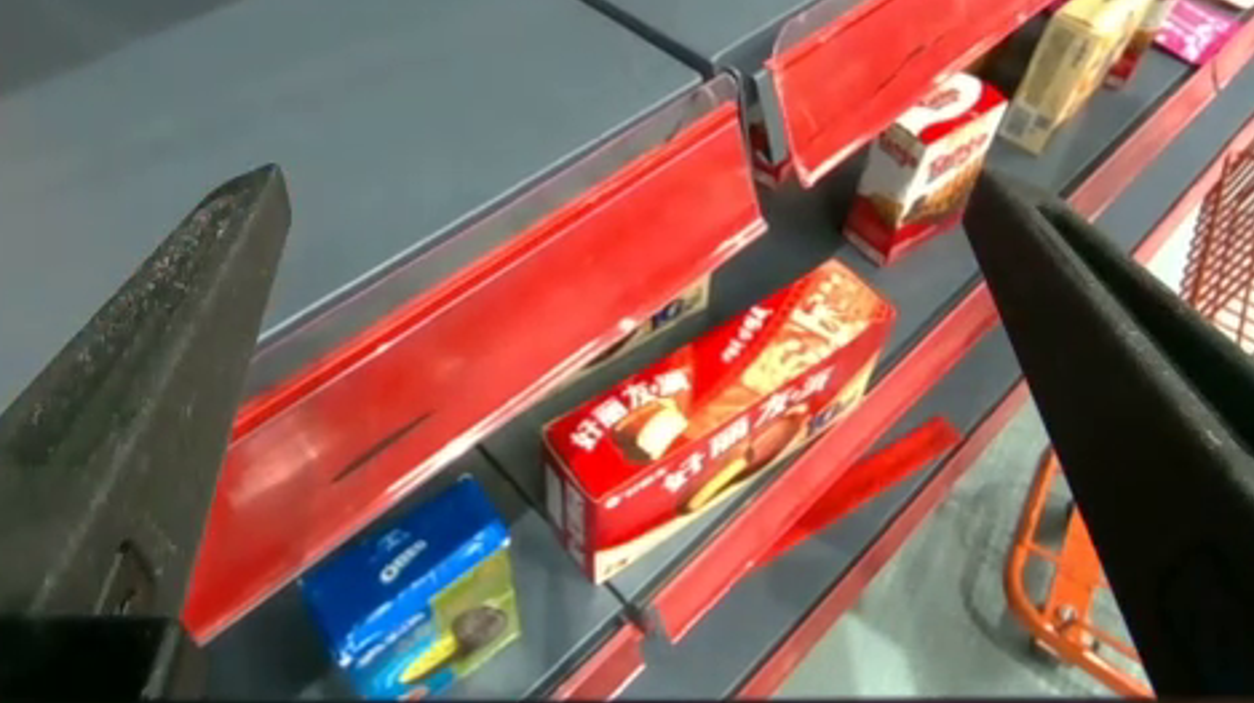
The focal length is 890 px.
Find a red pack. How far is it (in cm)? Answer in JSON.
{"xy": [656, 450], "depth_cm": 49.0}
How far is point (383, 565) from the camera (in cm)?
42.0
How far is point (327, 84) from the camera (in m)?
0.232
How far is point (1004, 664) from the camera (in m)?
0.973
